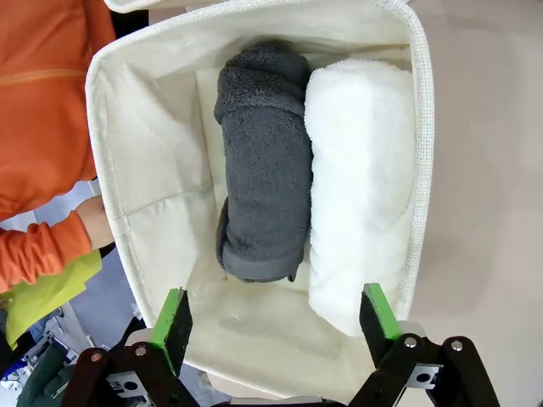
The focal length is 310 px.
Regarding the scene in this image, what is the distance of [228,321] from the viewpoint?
306mm

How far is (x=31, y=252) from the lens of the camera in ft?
1.184

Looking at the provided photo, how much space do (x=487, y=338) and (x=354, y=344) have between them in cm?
18.4

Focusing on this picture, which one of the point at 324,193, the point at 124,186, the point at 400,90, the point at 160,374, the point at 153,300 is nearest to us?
the point at 160,374

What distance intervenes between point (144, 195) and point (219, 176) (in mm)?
93

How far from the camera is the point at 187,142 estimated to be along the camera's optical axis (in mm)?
284

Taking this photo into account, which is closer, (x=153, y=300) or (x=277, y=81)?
(x=277, y=81)

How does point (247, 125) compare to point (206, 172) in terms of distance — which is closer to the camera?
point (247, 125)

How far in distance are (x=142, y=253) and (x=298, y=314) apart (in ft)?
0.556

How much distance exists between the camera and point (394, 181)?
0.577ft

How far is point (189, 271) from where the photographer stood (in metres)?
0.305

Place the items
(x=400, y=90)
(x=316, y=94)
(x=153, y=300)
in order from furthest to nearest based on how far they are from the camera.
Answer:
(x=153, y=300)
(x=316, y=94)
(x=400, y=90)

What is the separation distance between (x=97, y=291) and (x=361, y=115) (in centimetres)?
253.5

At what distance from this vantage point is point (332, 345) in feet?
0.883

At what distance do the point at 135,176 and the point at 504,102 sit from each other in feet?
1.048

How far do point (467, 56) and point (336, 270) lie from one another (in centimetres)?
20.7

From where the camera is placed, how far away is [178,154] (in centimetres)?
27.8

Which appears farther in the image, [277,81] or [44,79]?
[44,79]

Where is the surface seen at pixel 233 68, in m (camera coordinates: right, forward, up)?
(-0.027, 0.205, 0.101)

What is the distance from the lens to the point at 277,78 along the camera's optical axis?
0.202 m

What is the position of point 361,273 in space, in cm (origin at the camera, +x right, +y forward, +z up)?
(6.4, 21.0, -4.6)

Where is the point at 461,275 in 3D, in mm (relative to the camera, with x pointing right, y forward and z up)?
(195, 267, -69)

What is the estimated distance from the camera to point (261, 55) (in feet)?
0.646
